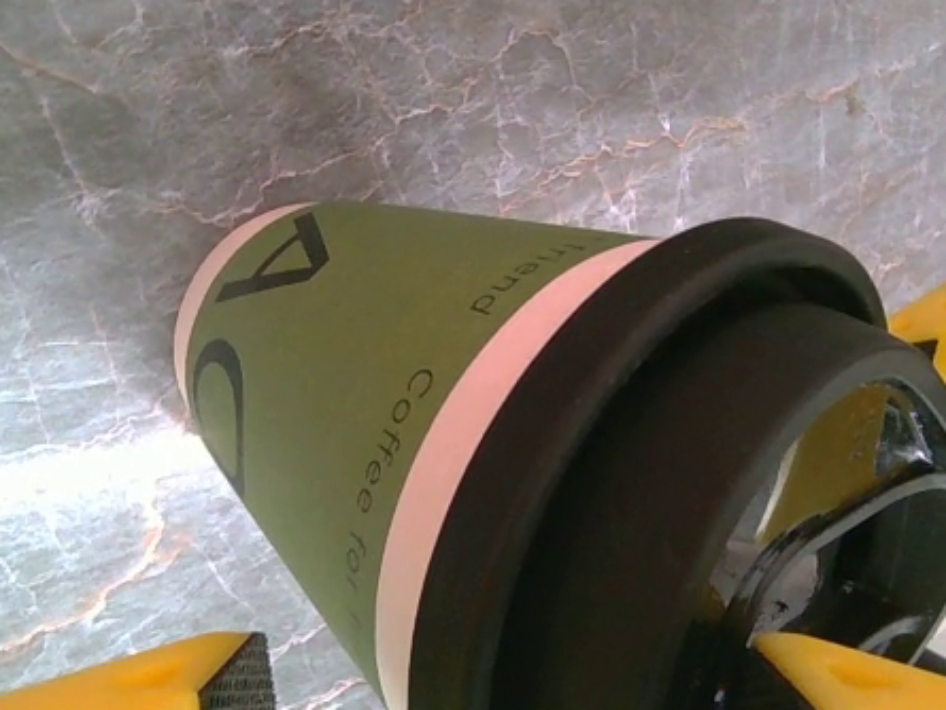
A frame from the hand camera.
<question>Operator question: how far should I jog the arm left/right and up/down to center on the takeout coffee seen at <394, 381>?
A: left by 1.3 cm and down by 2.7 cm
B: left by 1.3 cm and up by 2.7 cm</question>
<answer>B</answer>
<question>Operator question: how far should I jog the arm left/right and up/down to center on the lid seen at <672, 551>?
A: right by 1.6 cm and up by 2.3 cm
B: right by 1.6 cm and down by 2.3 cm</question>
<answer>A</answer>
<question>What's the forward offset of the takeout coffee seen at <394, 381> from the fingertips along the tool axis?
A: 3.2 cm
B: 1.9 cm</question>
<answer>B</answer>
